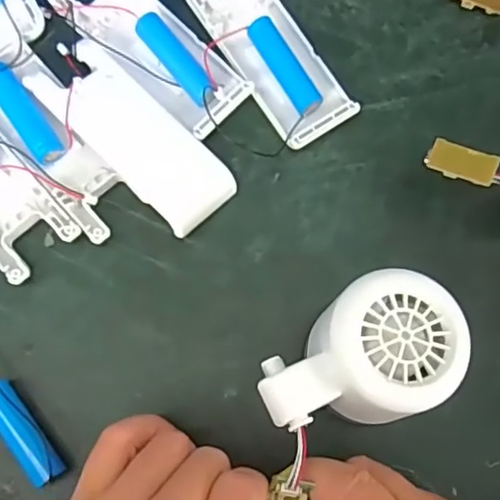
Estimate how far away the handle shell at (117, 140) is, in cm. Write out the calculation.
Endpoints: (39, 71), (197, 227)
Actual span: about 10.6 cm
Apparent span = sqrt((197 - 39)^2 + (227 - 71)^2) = 222 px
Focal length: about 580 px
Depth = focal length * actual span / apparent span = 580 * 10.6 / 222 = 27.7 cm
